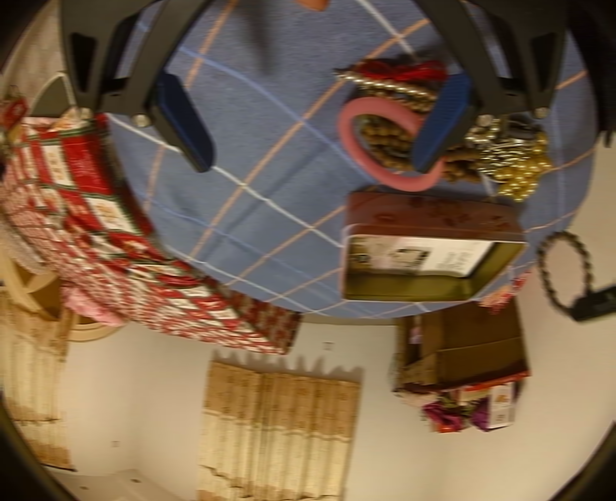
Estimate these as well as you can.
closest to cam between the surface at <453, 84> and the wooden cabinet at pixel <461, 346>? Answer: the surface at <453, 84>
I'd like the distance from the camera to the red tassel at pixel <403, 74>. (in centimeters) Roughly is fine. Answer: 10 cm
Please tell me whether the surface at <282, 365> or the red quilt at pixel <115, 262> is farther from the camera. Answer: the surface at <282, 365>
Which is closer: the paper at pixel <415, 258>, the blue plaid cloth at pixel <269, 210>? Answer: the blue plaid cloth
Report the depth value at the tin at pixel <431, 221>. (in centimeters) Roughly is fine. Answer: 19 cm
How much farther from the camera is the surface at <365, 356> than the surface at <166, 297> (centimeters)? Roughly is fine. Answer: 150 cm
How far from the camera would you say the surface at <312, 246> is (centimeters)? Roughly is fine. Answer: 30 cm
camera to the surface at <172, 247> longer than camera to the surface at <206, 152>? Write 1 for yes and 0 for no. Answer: 1
